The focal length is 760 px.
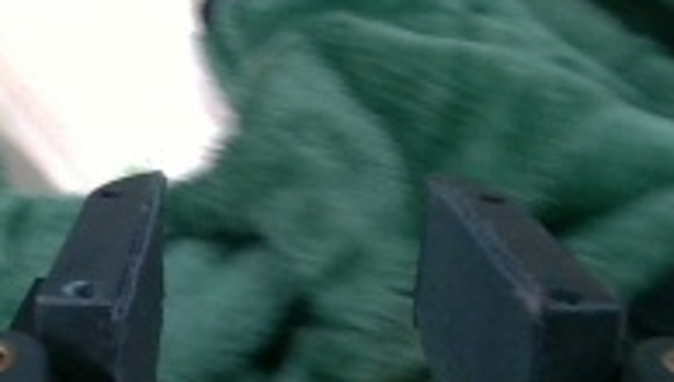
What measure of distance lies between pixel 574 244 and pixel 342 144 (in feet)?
0.159

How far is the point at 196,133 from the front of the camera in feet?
0.728

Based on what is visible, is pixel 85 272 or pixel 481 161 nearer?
pixel 85 272

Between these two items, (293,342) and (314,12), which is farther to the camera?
(314,12)

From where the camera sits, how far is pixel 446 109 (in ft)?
0.542

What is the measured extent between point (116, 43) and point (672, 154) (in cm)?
17.0

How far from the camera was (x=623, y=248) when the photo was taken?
0.142 metres

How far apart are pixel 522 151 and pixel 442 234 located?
0.204 feet

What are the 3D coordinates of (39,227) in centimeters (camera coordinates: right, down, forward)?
(-7.0, 0.9, 17.1)

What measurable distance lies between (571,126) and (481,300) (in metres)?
0.076

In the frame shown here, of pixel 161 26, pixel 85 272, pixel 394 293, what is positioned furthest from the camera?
pixel 161 26

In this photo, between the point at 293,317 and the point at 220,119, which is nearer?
the point at 293,317

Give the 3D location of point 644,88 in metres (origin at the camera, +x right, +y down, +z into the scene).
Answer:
(0.083, -0.028, 0.223)

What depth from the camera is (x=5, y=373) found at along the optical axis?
6.2 centimetres

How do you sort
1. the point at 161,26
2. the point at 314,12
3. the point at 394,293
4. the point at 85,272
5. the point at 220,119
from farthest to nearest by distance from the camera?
the point at 161,26
the point at 220,119
the point at 314,12
the point at 394,293
the point at 85,272

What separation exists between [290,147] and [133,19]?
0.121m

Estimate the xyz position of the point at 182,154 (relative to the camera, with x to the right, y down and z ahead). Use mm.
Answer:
(-45, -11, 217)

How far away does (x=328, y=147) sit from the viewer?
15.8cm

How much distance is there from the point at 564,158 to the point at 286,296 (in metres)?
0.060

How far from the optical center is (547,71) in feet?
0.536

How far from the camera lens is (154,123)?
224 millimetres

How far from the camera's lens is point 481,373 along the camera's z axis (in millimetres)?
87

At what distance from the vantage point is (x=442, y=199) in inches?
3.86
